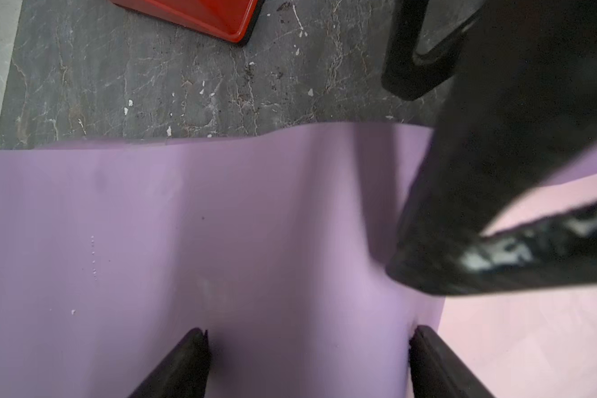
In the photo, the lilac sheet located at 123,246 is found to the left of the gripper.
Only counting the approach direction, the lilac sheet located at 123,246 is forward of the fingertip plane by 0.033 m.
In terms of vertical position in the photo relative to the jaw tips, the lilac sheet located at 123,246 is further up.
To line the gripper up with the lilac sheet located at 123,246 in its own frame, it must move 0.013 m up.
